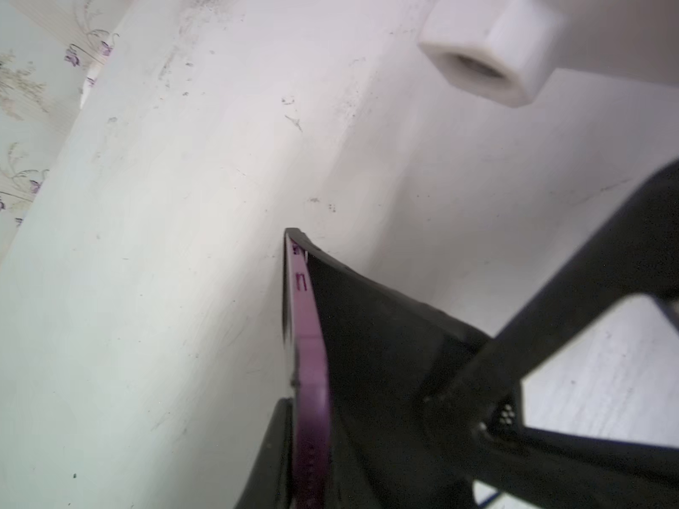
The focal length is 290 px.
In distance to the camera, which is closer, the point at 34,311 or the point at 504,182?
the point at 504,182

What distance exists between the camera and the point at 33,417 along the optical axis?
275mm

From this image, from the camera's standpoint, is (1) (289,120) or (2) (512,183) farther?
(1) (289,120)

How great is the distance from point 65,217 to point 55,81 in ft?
0.691

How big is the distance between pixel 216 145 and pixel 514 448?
0.301 meters

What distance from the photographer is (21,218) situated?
1.272 feet

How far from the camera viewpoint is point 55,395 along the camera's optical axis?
0.892ft

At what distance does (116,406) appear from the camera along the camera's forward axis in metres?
0.245

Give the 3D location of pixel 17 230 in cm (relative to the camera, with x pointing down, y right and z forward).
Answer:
(-3.4, -49.7, 38.8)

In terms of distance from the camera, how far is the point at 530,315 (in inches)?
2.70

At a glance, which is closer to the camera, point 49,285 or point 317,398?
point 317,398

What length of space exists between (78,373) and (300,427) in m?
0.340

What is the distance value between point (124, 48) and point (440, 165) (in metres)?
0.476

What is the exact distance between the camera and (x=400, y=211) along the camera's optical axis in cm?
20.6

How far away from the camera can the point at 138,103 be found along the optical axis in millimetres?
339

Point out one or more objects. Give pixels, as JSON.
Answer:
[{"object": "phone case", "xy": [374, 335]}]

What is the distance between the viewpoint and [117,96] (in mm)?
358

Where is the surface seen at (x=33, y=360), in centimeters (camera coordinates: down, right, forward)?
(11.5, -35.3, 29.4)
